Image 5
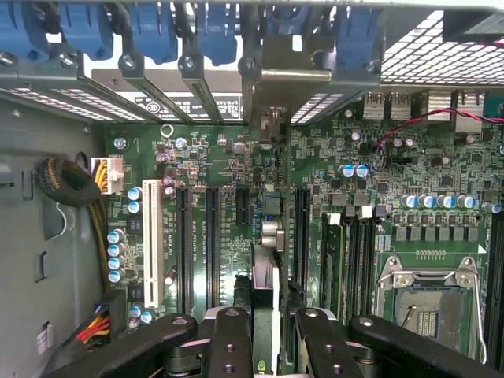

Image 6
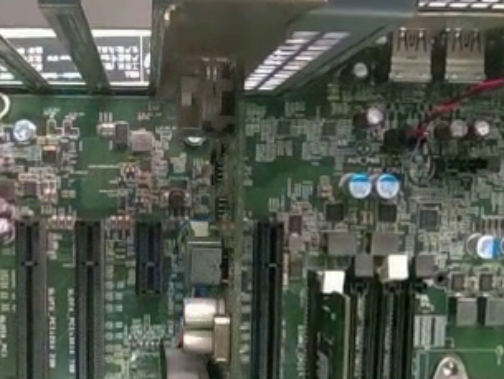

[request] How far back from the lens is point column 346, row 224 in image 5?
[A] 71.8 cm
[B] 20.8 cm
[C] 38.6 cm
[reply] [B]
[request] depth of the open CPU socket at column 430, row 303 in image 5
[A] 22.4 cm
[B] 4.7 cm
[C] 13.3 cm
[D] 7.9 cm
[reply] [A]
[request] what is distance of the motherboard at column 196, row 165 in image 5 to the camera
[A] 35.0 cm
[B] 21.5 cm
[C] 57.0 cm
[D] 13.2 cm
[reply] [B]
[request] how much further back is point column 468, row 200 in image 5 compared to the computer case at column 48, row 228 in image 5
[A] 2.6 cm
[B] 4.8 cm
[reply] [B]
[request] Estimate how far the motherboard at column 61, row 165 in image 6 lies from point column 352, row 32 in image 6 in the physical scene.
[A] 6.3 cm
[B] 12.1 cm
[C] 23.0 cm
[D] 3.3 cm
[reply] [B]
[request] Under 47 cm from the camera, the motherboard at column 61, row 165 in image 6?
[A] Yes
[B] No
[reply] [A]
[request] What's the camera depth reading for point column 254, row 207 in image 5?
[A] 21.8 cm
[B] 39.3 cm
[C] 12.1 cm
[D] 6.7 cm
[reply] [A]
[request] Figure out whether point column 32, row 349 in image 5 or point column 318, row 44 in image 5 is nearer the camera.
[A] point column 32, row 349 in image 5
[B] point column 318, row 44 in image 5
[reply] [B]
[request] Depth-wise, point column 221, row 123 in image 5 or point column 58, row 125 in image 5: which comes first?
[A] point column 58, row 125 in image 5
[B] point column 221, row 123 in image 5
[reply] [A]
